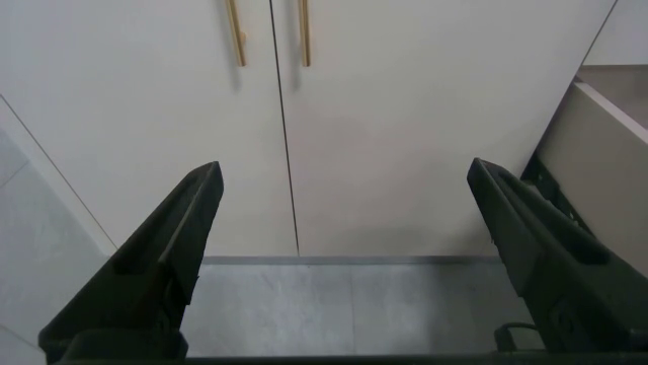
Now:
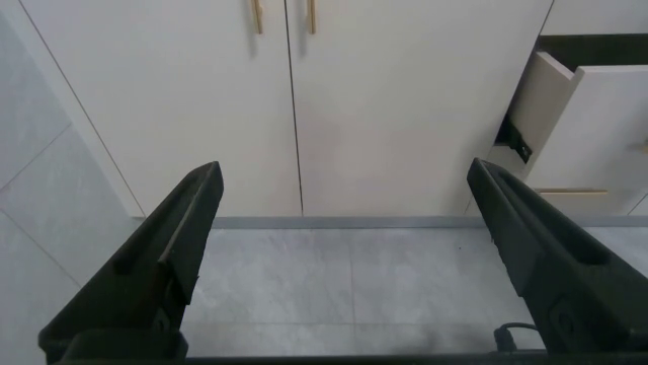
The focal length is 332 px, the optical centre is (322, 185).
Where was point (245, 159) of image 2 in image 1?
[232, 199]
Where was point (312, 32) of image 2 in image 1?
[306, 65]
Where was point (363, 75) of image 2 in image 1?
[369, 110]
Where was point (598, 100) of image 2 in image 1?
out of view
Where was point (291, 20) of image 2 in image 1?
[281, 49]
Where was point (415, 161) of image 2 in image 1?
[426, 200]
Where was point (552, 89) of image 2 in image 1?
[595, 130]
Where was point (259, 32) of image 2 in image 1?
[242, 64]
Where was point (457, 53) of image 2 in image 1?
[480, 85]
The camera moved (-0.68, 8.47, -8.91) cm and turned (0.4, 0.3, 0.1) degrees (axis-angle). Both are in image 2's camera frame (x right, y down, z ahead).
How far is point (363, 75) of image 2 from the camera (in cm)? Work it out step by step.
Same point in image 1: (369, 110)
Lens distortion: small
With the camera's turn undone = (369, 110) rotated by (-0.4, -0.3, -0.1) degrees = (367, 112)
Shift in y = 112 - 75 = 37 px
Pixels from centre = 112 - 185 = -73 px
Depth = (focal length * move down - pixels from centre * move ahead) / shift = (332 * 8.47 - (-73) * (-8.91)) / 37 = (2812.04 - 650.43) / 37 = 2161.61 / 37 = 58.4 cm
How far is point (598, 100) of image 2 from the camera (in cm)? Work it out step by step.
Same point in image 1: out of view, so can't triangulate
Depth by eye ≈ 49.3 cm
